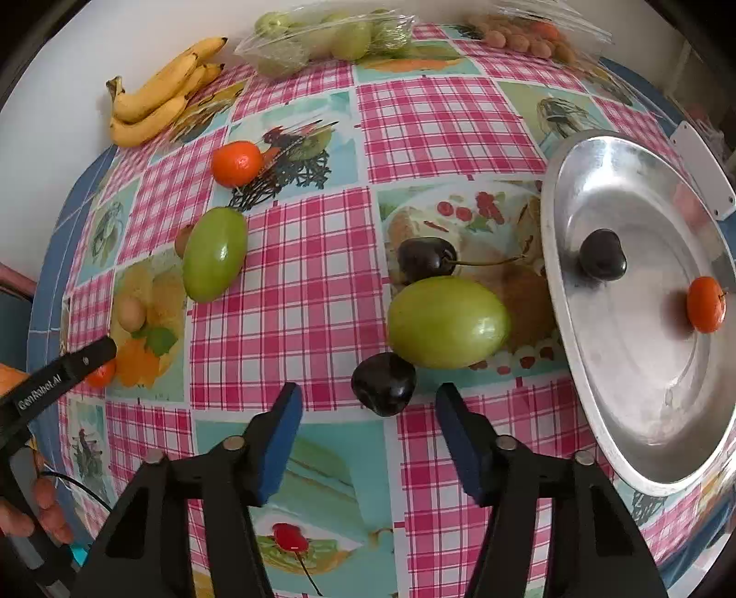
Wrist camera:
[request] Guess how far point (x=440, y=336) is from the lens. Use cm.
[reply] 9.9 cm.
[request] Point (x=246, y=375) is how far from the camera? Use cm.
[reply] 14.1 cm.
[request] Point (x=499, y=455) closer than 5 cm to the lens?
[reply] No.
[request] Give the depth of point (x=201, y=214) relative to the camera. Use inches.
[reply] 7.0 in.
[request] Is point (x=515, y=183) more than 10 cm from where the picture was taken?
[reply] Yes.
